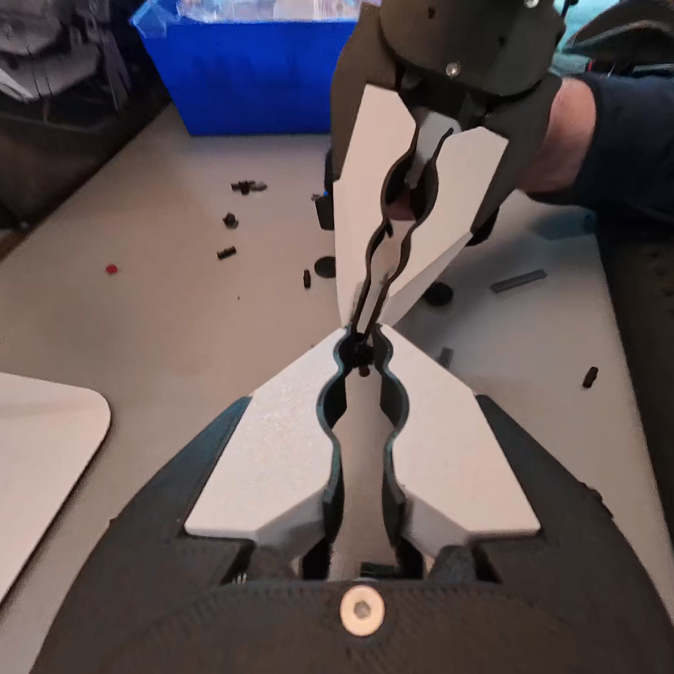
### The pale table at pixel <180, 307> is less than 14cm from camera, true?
No

